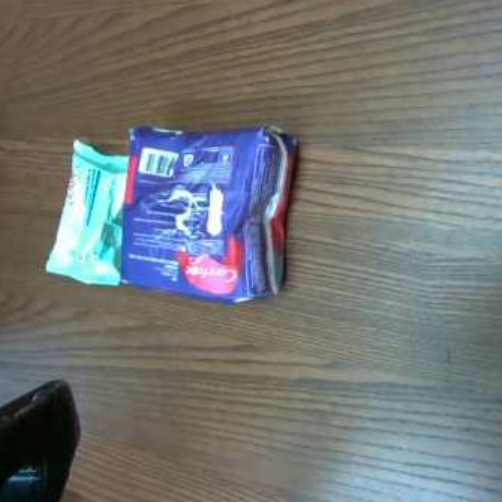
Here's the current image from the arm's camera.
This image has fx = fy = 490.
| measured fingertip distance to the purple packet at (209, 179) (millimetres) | 272 |
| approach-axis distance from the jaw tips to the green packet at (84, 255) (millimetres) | 305 |
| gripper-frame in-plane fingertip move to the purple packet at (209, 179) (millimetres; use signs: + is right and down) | [-73, 40] |
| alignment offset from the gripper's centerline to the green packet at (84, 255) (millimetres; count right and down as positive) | [-199, 126] |
